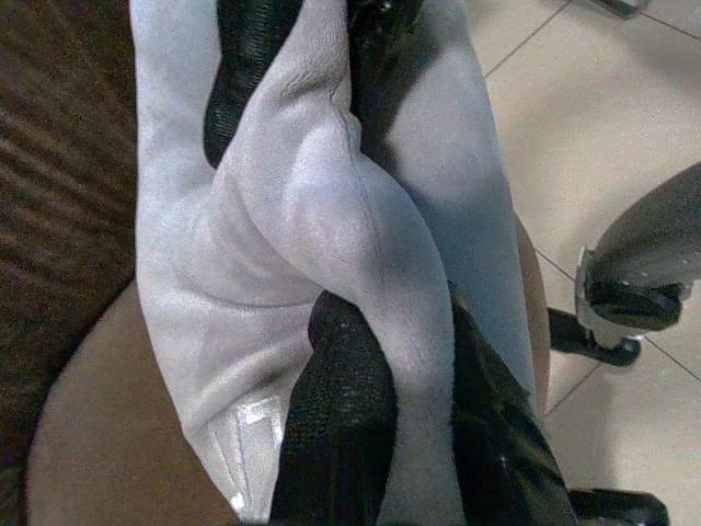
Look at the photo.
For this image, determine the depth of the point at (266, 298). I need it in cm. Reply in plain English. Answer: 10.9 cm from the camera.
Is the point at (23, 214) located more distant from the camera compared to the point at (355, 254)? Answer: Yes.
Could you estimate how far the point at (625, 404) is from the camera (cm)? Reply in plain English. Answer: Close to 70.1 cm.
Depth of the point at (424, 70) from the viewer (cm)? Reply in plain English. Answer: 10.0 cm, roughly.
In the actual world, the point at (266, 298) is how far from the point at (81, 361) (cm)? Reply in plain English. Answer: Estimated: 55.4 cm.
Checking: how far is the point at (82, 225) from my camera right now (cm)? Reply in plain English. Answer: I'd say 48.9 cm.
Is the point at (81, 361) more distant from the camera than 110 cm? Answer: No.
